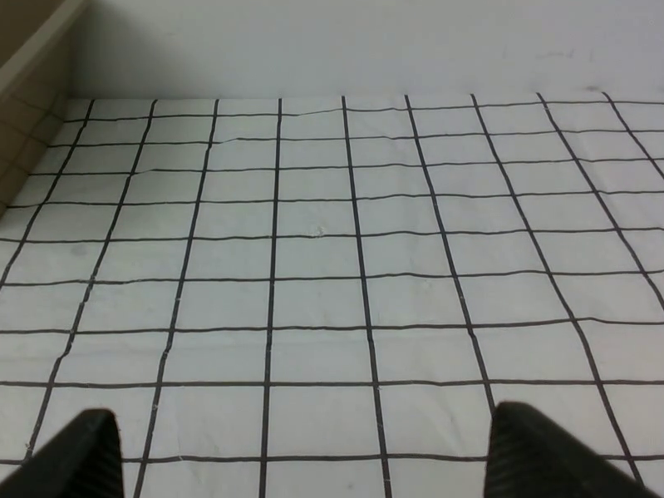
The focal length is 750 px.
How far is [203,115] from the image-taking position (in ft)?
1.82

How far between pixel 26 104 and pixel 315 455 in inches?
11.60

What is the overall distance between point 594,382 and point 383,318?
9.7 centimetres

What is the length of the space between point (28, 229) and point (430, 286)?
0.24 m

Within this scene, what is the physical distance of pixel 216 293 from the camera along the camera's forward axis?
383mm

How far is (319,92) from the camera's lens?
57.9 centimetres

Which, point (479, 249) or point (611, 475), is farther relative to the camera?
point (479, 249)

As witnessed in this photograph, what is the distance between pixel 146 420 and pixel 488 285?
0.593 feet

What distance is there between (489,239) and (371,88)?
0.20 metres

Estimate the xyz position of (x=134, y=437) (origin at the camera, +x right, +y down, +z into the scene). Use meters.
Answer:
(-0.081, 0.078, 0.305)

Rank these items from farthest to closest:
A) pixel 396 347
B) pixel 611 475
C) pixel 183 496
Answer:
1. pixel 396 347
2. pixel 183 496
3. pixel 611 475

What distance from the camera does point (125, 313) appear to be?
371 mm

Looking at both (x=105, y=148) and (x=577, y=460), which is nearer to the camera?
(x=577, y=460)

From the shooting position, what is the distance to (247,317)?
36.7cm

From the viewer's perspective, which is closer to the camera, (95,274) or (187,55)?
(95,274)

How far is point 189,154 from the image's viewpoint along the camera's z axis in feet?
1.67

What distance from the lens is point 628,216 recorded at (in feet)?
1.43

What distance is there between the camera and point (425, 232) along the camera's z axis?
16.82 inches

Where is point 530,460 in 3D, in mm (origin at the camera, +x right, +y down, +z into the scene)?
(26, 28, 101)

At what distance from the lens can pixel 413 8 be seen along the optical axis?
0.54 m

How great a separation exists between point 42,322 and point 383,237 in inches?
7.34

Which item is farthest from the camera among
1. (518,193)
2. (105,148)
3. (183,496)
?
(105,148)

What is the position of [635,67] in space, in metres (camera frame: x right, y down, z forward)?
(0.217, -0.130, 0.564)
